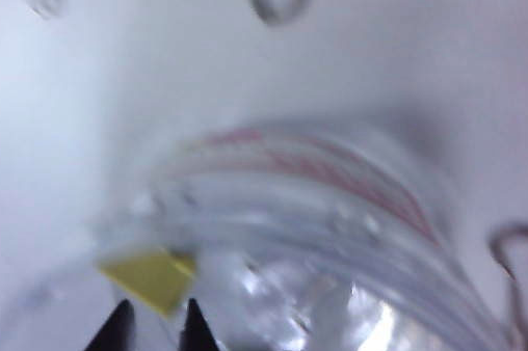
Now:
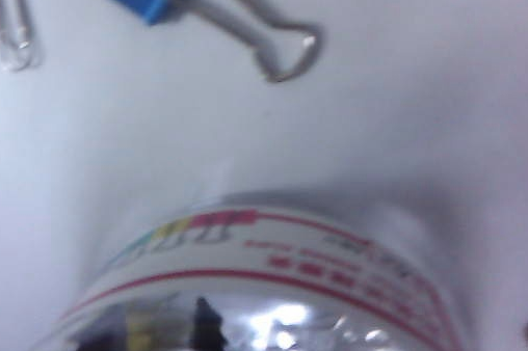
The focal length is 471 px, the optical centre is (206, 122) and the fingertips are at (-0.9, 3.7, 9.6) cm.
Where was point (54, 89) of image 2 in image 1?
[77, 32]
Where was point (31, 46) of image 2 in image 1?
out of view
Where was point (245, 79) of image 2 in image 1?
[244, 21]
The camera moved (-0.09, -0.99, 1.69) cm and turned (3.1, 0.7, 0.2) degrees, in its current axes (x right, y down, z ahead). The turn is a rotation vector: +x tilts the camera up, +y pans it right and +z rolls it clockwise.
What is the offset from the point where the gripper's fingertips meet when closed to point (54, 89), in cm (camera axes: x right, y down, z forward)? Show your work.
Same point in image 1: (77, 32)
Lens distortion: small
Without the rotation = (77, 32) rotated by (-3.1, -0.7, -0.2) degrees = (72, 58)
Shift in y = 58 − 89 = -31 px
Pixels from centre = 58 − 122 = -64 px
Depth = (focal length × move down − pixels from centre × move ahead) ÷ shift = (471 × (-0.99) − (-64) × 1.69) ÷ (-31) = (-466.29 − (-108.16)) ÷ (-31) = -358.13 ÷ (-31) = 11.6 cm
Right of the camera = (x − centre x) × depth ÷ focal length = (54 − 206) × 11.6 ÷ 471 = -3.7 cm
Down from the camera = (y − centre y) × depth ÷ focal length = (89 − 122) × 11.6 ÷ 471 = -0.8 cm
From the fingertips = (right, down, depth) − fingertips = (-3.7, -0.8, 11.6) − (-0.9, 3.7, 9.6) = (-2.8, -4.5, 2.0) cm
Between the fingers? no
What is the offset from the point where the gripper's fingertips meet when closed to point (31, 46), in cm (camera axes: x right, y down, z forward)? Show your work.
Same point in image 1: out of view, so can't triangulate
Depth ≈ 11.8 cm
Right of the camera = (x − centre x) × depth ÷ focal length = (31 − 206) × 11.8 ÷ 471 = -4.4 cm
Down from the camera = (y − centre y) × depth ÷ focal length = (46 − 122) × 11.8 ÷ 471 = -1.9 cm
From the fingertips = (right, down, depth) − fingertips = (-4.4, -1.9, 11.8) − (-0.9, 3.7, 9.6) = (-3.5, -5.6, 2.2) cm
Between the fingers? no
